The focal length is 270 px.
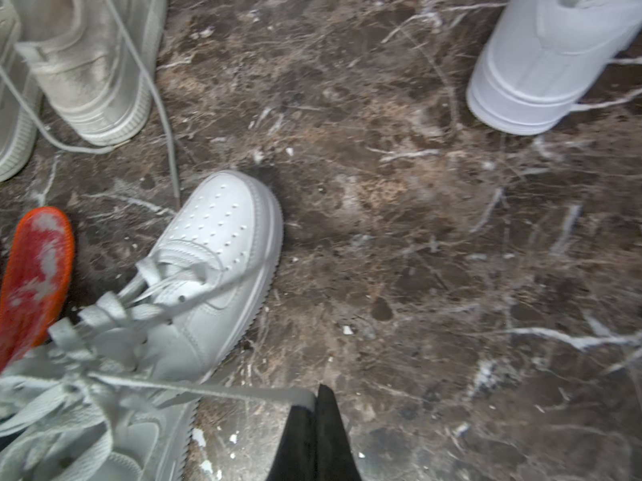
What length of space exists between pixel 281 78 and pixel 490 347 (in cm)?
28.6

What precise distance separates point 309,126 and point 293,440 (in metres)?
0.240

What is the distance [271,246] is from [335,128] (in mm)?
123

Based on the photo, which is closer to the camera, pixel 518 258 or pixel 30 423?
pixel 30 423

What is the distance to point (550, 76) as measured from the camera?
0.179 meters

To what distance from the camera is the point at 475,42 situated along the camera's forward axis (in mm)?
258

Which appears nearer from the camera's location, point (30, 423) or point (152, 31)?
point (30, 423)

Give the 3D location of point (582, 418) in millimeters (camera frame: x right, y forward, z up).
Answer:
(170, 181, -108)

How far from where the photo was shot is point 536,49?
0.566 ft

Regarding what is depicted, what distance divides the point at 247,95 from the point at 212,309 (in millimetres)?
208

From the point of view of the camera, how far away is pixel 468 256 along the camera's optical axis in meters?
0.213

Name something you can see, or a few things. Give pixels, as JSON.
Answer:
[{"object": "shoelace", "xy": [220, 389]}]

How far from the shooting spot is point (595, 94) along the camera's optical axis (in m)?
0.233

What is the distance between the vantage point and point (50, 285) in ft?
0.776

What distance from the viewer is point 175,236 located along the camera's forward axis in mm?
179

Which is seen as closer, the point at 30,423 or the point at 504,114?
the point at 30,423

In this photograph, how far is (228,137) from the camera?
0.265m

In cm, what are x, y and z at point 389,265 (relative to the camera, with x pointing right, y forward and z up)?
(5.4, 21.8, -1.9)
